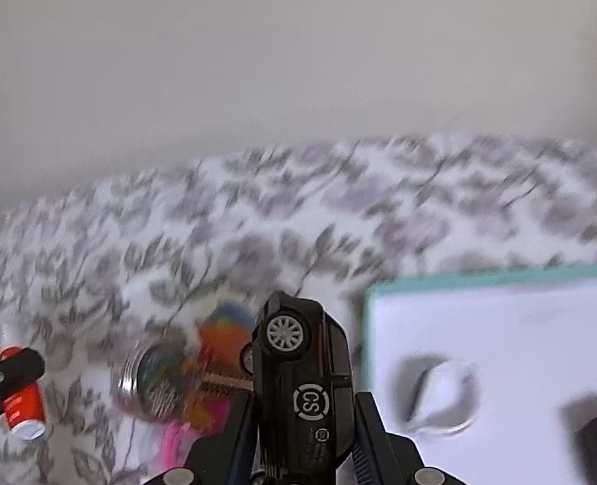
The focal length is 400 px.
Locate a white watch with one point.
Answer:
(440,393)

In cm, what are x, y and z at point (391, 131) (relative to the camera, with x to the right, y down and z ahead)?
(11.4, -13.9, 46.8)

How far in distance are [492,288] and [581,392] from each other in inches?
4.30

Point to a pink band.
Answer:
(174, 439)

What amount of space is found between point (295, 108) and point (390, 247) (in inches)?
9.05

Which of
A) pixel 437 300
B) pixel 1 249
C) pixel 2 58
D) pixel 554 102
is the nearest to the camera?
pixel 437 300

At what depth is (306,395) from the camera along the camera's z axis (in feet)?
0.330

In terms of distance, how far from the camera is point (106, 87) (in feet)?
1.665

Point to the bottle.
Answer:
(22, 404)

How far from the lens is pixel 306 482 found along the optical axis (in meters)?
0.089

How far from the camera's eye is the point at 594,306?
25.7cm

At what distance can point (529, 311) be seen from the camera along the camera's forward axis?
273 millimetres

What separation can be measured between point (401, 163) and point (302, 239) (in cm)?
14.7

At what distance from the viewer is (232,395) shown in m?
0.260

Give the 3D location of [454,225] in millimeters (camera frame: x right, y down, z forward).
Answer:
(146, -19, 353)

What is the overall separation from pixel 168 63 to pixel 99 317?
332mm

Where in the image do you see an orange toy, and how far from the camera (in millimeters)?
(227, 339), 284 millimeters

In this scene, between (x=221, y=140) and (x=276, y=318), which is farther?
(x=221, y=140)

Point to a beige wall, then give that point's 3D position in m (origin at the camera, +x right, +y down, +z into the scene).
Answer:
[292,39], at (-0.007, -0.238, 0.419)

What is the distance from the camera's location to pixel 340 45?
41.2 cm

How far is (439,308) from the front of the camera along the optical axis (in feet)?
0.980

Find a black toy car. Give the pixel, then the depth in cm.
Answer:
[299,413], 9.8 cm

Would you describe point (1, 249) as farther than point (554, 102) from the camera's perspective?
Yes
